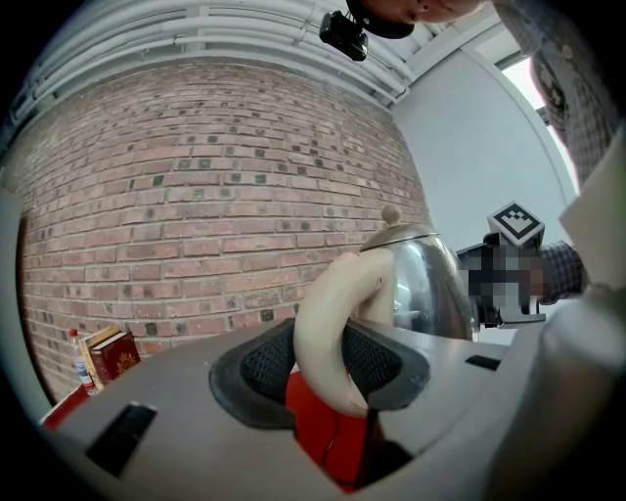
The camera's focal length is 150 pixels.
How much greater is the camera distance to the surface at <369, 223> than to the surface at <296, 144>, in cm? Answer in JSON. -> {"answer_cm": 11.4}
Is the surface at <207, 279> nearer to the camera than the surface at <376, 149>, or the other way round? Answer in JSON. -> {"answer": "surface at <207, 279>"}
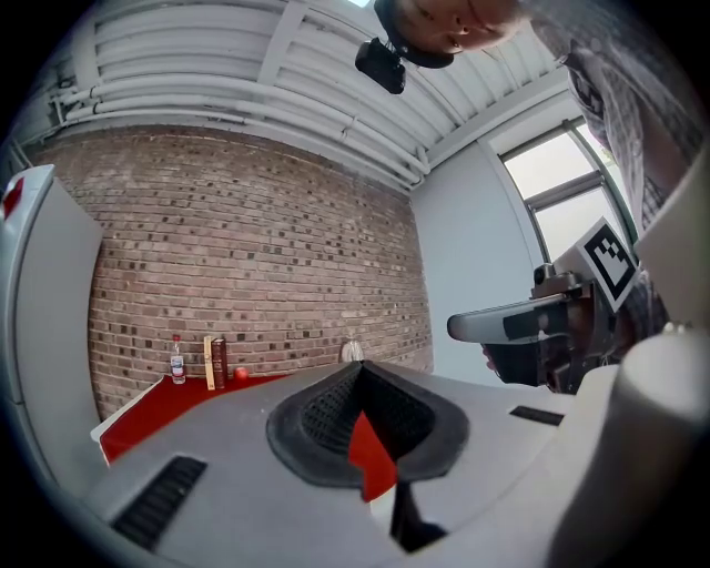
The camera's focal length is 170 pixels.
How much greater is the camera distance to the surface at <473, 171> than to the surface at <234, 230>, in cm? Answer in JSON. -> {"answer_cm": 46.7}
Is the surface at <307, 283> nearer to the camera than the surface at <408, 140>, or the other way round? Answer in JSON. -> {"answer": "surface at <307, 283>"}
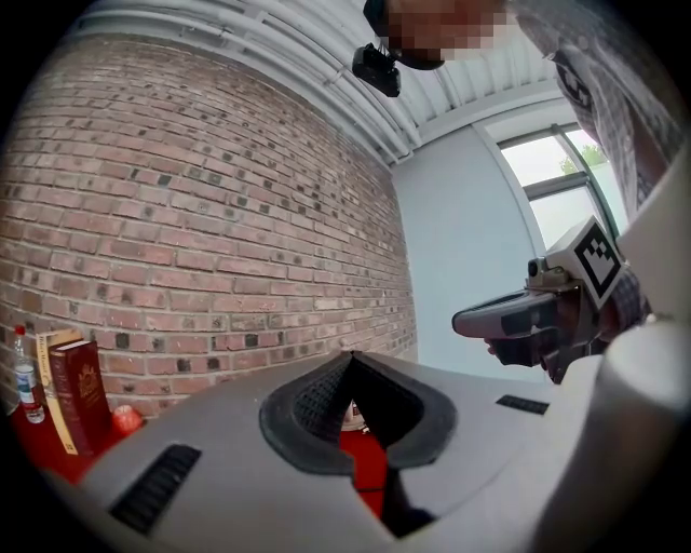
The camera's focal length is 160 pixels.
How much greater is the camera distance to the surface at <266, 188> than to the surface at <261, 331>, in cm? Answer in JSON. -> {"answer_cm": 8.9}
Is the surface at <238, 313> nearer to the camera than the surface at <298, 331>, or the other way round? Answer in JSON. -> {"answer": "surface at <238, 313>"}
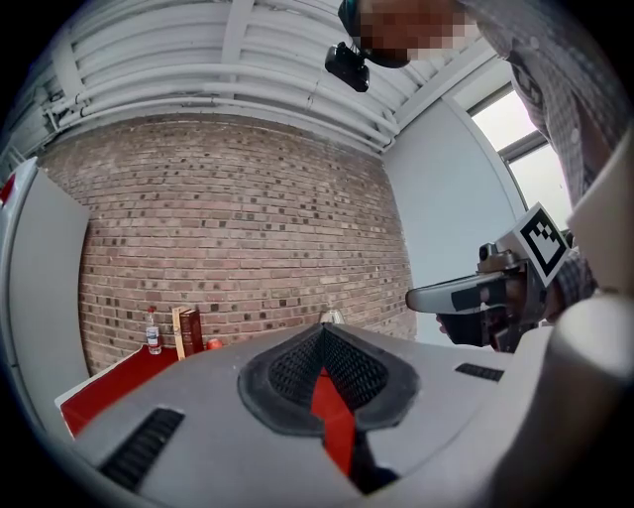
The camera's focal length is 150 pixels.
How much greater is the camera distance to the surface at <423, 227> than to the surface at <453, 226>, in cm? Answer in JSON. -> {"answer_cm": 26.5}
Is the surface at <416, 333> nearer to the camera than the surface at <399, 205>, or the other way round? Answer in JSON. -> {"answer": "surface at <416, 333>"}
